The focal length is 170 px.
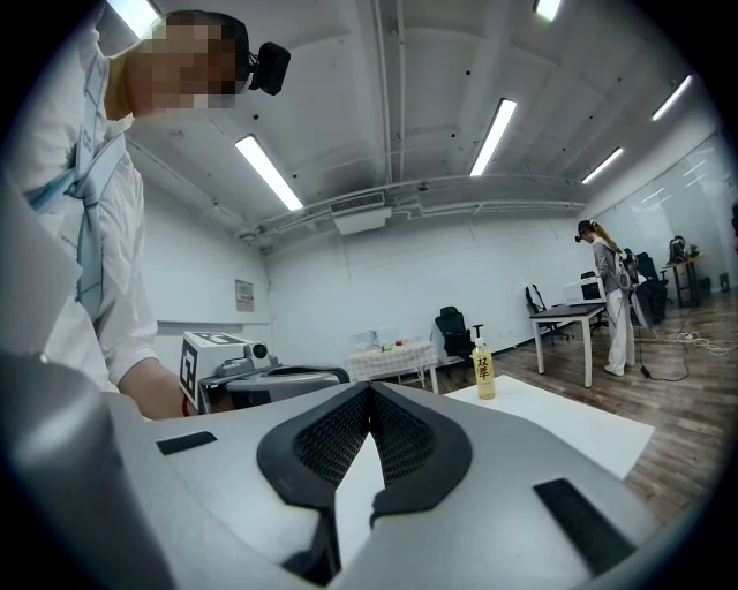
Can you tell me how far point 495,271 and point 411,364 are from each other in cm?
260.7

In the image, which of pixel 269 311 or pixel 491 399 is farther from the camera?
pixel 269 311

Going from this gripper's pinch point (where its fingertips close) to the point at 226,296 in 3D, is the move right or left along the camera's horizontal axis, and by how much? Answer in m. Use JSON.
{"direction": "left", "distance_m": 2.209}

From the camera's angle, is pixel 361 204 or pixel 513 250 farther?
pixel 513 250

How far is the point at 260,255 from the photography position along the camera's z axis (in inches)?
125.77

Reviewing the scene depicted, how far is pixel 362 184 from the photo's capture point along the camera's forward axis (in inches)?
106.84

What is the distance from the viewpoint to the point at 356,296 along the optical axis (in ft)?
10.322

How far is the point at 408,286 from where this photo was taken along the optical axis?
121.62 inches

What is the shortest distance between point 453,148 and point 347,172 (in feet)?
6.089

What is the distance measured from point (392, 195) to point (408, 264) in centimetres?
127.6

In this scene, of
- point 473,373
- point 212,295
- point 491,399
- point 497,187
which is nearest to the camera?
point 491,399

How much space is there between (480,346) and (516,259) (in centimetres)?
367.8

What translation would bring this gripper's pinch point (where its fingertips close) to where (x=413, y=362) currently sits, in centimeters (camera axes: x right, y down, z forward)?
(47.1, 66.6, 171.4)

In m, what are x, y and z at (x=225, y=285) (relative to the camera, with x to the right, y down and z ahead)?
(-2.250, -0.183, 2.235)

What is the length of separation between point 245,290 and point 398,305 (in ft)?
8.922

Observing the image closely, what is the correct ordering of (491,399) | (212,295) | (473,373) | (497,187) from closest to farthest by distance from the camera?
(491,399) < (212,295) < (473,373) < (497,187)

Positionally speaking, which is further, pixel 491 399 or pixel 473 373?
pixel 473 373

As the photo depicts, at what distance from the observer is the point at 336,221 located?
2684 mm

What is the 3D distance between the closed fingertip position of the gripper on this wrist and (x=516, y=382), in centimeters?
76.9

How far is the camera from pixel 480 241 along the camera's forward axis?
3079 millimetres

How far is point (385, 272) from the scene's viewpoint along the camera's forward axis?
3162 millimetres

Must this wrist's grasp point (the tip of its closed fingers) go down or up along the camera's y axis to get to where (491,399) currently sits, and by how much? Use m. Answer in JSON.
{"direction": "down", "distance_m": 0.302}

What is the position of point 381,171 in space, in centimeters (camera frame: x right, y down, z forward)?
(15.9, -199.8, 241.0)

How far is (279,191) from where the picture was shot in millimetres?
1755

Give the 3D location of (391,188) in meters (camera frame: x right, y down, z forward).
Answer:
(0.355, -1.893, 2.737)

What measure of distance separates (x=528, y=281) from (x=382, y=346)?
10.804 feet

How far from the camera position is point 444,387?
216.7cm
